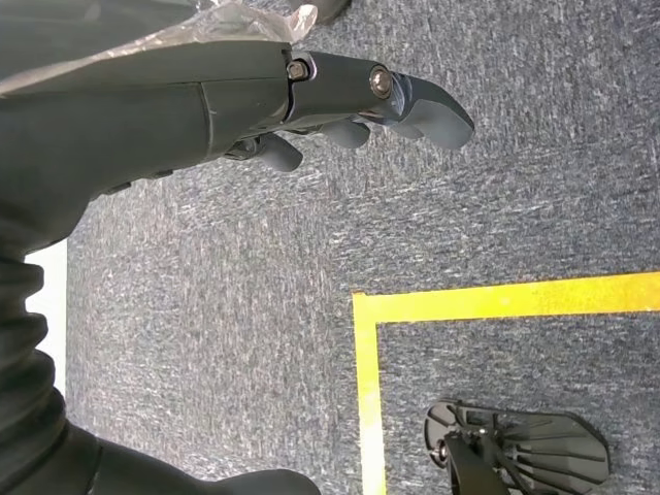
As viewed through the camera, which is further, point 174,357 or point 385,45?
point 174,357

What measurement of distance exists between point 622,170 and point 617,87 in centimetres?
10.5

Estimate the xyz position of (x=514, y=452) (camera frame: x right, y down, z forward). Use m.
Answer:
(0.237, 0.264, 0.559)

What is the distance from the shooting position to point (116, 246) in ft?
4.125

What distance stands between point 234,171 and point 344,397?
0.524 meters

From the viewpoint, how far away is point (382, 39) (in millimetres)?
754

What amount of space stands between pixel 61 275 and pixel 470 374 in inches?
54.16

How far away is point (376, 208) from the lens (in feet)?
2.419

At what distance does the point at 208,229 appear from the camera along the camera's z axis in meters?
1.007

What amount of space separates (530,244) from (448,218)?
12.5cm

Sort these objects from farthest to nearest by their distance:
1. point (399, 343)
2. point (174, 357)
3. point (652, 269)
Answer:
point (174, 357), point (399, 343), point (652, 269)

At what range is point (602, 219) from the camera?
1.752 ft

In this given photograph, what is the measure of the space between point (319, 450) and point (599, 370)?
1.582 feet

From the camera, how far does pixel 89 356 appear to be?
133.6 centimetres

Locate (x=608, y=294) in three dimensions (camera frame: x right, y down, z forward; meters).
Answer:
(0.336, 0.056, 0.522)

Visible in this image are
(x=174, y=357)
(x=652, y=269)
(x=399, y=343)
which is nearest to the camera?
(x=652, y=269)

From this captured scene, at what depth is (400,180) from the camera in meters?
0.713

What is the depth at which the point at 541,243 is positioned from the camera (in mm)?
577

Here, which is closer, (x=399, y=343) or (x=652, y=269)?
(x=652, y=269)

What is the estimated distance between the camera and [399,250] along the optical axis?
2.318ft

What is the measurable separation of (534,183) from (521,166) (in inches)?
1.19

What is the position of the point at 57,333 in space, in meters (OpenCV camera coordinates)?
(-0.887, 0.280, 1.457)

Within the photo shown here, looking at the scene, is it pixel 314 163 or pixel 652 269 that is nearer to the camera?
pixel 652 269
